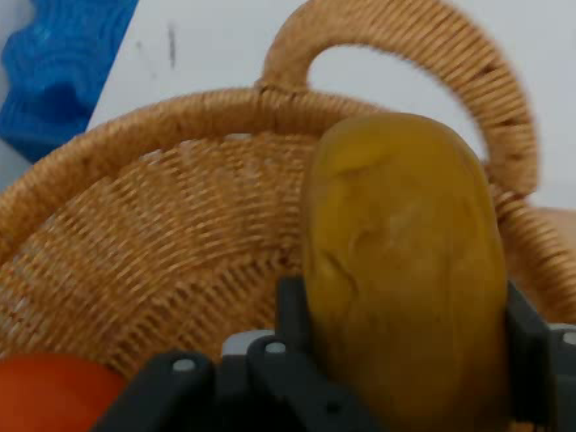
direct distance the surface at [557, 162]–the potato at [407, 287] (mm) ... 221
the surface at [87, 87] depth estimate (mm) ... 483
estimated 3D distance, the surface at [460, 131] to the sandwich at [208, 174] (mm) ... not in the image
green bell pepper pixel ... no green bell pepper in view
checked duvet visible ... no
